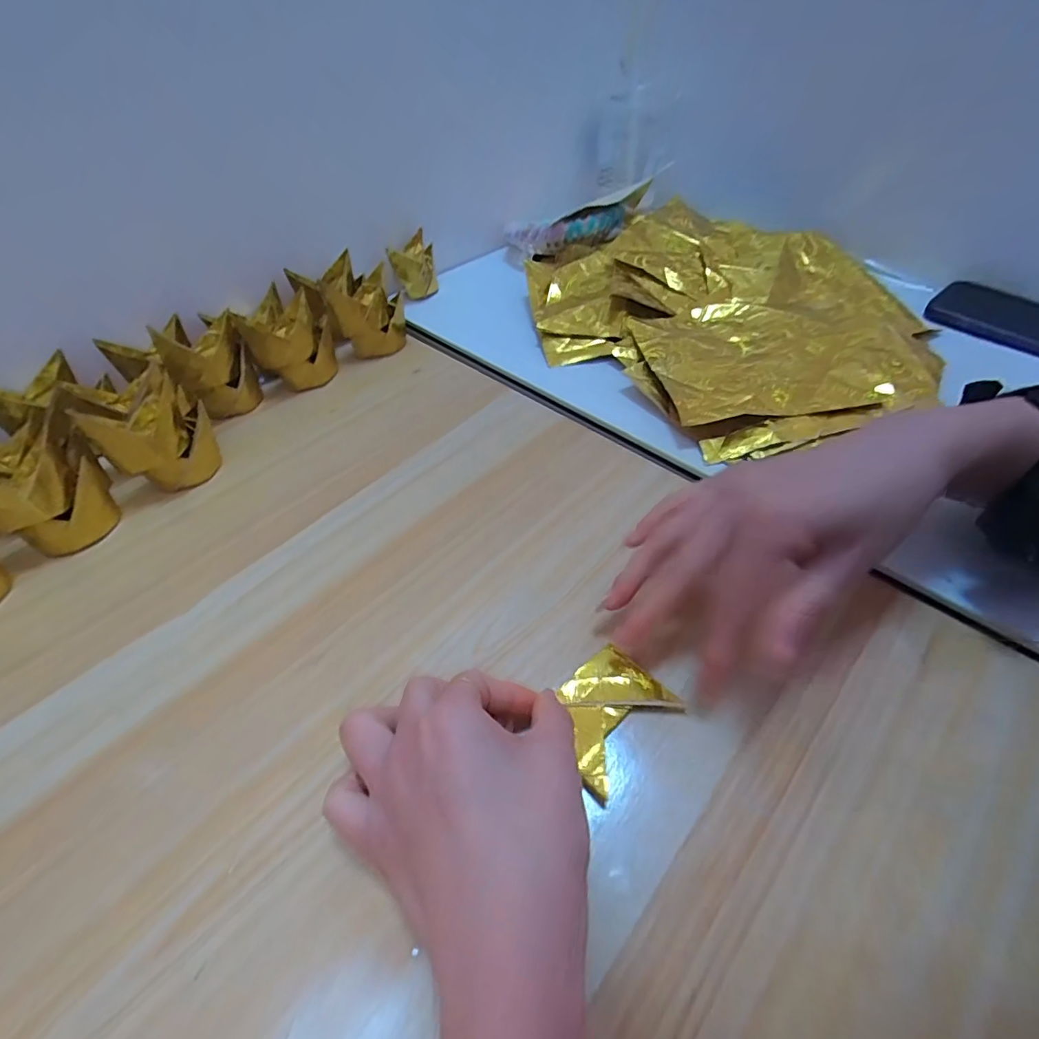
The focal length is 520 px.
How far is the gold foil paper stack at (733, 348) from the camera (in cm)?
44.9
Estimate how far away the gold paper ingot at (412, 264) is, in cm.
51.1
